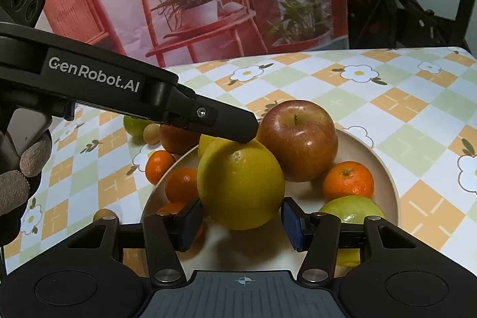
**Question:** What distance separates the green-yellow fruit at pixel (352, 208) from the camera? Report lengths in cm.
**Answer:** 12.7 centimetres

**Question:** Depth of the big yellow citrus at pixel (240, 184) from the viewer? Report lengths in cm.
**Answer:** 11.9 centimetres

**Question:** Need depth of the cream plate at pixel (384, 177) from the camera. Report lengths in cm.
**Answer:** 15.8 centimetres

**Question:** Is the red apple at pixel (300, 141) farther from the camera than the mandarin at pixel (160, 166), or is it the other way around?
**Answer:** the mandarin

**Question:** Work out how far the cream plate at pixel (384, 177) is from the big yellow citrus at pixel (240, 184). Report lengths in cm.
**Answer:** 11.1 centimetres

